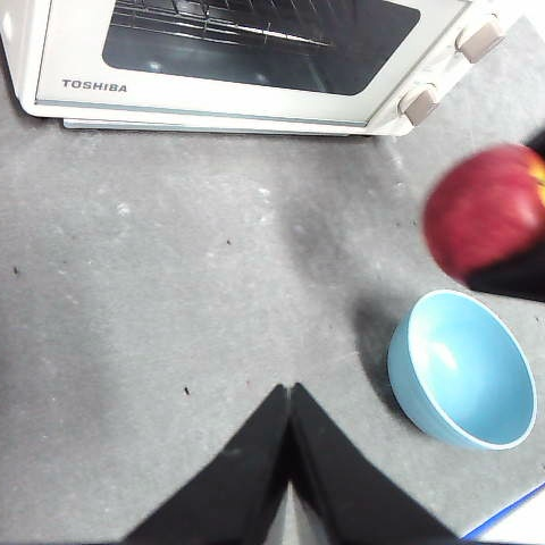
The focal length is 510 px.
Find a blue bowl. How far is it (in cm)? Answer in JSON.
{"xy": [462, 369], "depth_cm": 43.1}
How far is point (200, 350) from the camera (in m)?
0.342
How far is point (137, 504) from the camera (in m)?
0.281
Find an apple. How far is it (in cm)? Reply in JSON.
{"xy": [493, 209], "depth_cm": 25.5}
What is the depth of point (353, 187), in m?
0.505
